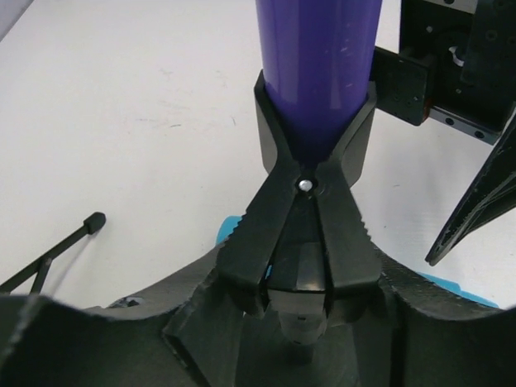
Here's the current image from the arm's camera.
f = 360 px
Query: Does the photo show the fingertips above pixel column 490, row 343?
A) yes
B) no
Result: A
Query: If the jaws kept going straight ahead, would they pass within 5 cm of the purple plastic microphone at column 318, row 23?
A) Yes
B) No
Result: B
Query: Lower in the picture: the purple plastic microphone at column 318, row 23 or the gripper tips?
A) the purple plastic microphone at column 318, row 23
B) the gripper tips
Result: B
